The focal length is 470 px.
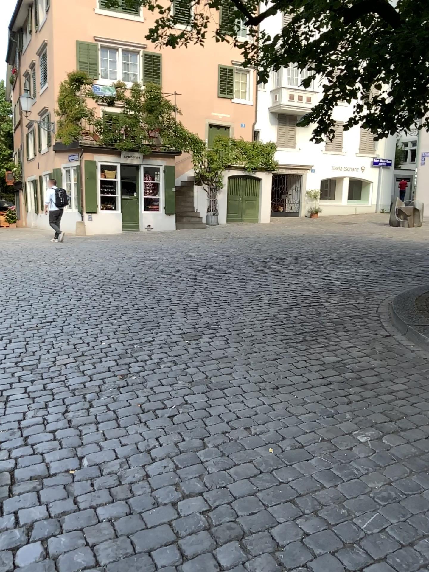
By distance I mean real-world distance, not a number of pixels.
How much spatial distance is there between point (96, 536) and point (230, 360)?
2.20 meters

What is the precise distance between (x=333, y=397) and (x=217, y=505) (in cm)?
143

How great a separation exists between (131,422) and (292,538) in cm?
134

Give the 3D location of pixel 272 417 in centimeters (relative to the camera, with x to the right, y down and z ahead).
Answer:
(37, 86, 305)

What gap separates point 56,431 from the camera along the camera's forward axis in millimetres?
2910

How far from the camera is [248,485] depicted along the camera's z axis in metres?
2.36

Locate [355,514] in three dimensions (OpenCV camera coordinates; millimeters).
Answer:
(633, 1039, 2146)

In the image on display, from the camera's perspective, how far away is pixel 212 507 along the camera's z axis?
2201 mm

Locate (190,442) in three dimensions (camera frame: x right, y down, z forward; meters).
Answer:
(-0.15, 0.92, 2.76)

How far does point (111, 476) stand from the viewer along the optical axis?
245cm

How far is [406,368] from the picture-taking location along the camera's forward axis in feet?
12.8

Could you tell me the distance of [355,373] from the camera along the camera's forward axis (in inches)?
150

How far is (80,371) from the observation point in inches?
152

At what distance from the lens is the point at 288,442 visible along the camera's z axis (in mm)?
2748

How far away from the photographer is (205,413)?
123 inches

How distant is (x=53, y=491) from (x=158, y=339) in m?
2.34
